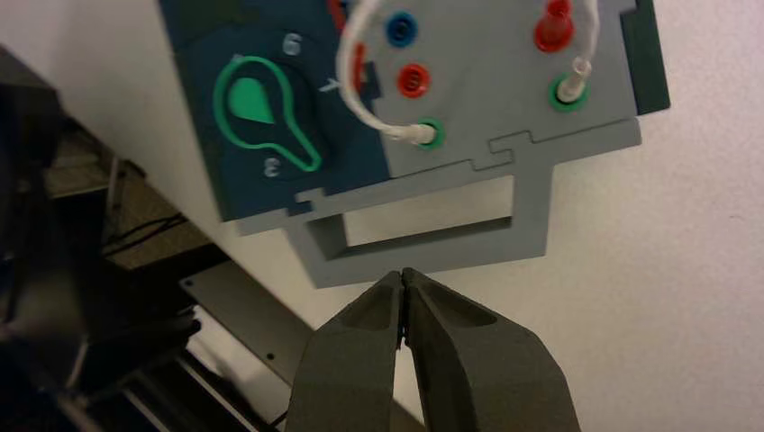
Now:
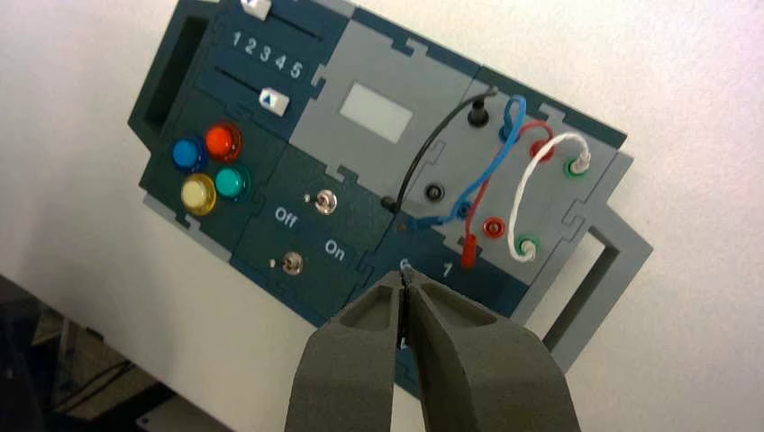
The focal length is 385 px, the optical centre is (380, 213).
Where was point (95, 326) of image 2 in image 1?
[135, 159]
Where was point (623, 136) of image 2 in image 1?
out of view
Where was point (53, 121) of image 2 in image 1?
out of view
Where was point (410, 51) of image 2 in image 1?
out of view
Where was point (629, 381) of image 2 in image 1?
out of view
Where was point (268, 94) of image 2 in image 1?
out of view
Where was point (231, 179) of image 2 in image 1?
out of view
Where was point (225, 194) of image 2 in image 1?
out of view
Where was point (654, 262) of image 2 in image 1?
out of view
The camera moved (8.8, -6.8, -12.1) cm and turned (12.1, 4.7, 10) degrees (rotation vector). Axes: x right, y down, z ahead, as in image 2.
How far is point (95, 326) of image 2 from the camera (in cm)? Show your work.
In image 1: (135, 159)
Lens distortion: small
Corrected for the turn = (135, 159) rotated by (-12.1, -4.7, -10) degrees = (88, 289)
Shift in y = 289 - 326 = -37 px
Pixels from centre = 289 - 213 = 76 px
Depth = (focal length · move down - pixels from centre · move ahead) / shift = (385 · (-6.8) - 76 · (-12.1)) / (-37) = (-2618 - (-919.6)) / (-37) = -1698.4 / (-37) = 45.9 cm
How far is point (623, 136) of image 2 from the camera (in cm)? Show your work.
In image 1: out of view, so can't triangulate
Depth ≈ 22.8 cm
